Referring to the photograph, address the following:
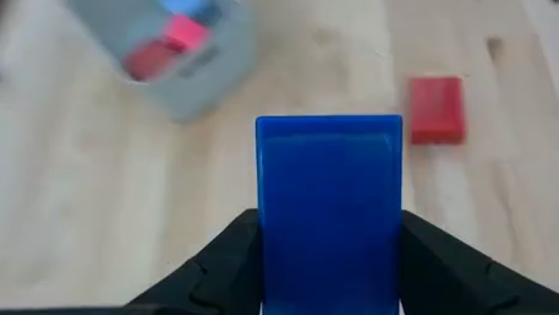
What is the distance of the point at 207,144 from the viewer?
40.5cm

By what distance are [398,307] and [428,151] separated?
0.923 feet

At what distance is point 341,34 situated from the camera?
0.43m

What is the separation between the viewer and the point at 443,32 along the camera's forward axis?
0.41m

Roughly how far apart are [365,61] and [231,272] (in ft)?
1.22

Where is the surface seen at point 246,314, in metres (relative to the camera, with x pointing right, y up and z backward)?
(-0.006, -0.030, -0.076)

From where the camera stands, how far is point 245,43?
395 mm

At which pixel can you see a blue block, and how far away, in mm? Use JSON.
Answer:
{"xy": [330, 195], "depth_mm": 94}

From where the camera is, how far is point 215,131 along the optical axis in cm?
40.9

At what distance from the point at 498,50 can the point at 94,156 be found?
429 millimetres

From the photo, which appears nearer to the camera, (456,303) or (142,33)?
(456,303)

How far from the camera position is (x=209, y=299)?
0.201ft

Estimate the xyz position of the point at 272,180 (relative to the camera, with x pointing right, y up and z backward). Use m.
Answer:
(-0.002, -0.005, -0.094)

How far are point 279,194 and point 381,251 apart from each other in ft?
0.09

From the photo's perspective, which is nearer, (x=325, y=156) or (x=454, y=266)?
(x=454, y=266)

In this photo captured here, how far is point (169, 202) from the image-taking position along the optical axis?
38.6 cm

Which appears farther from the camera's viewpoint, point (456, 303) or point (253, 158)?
point (253, 158)

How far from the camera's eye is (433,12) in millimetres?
418
